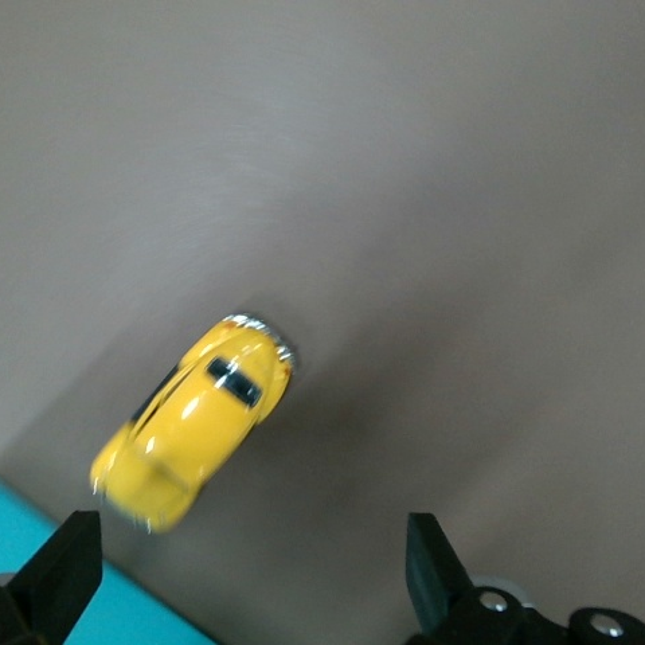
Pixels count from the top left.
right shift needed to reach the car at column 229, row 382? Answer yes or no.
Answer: No.
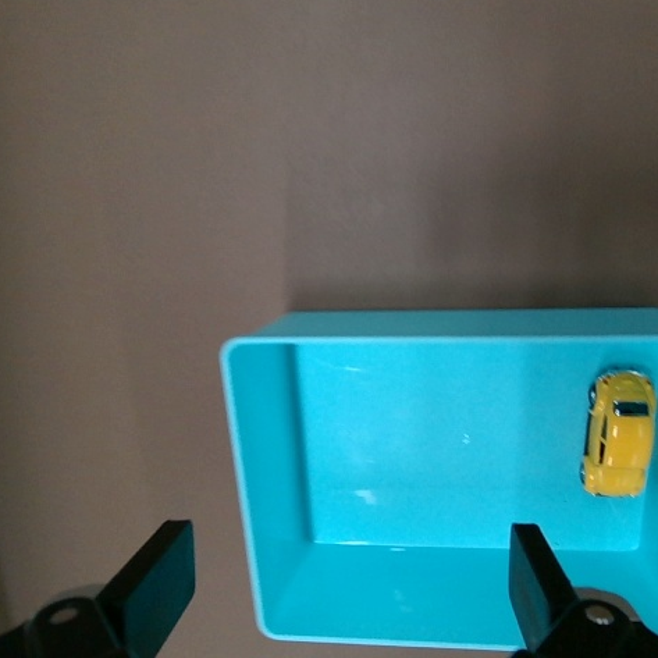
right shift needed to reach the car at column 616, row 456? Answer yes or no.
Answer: Yes.
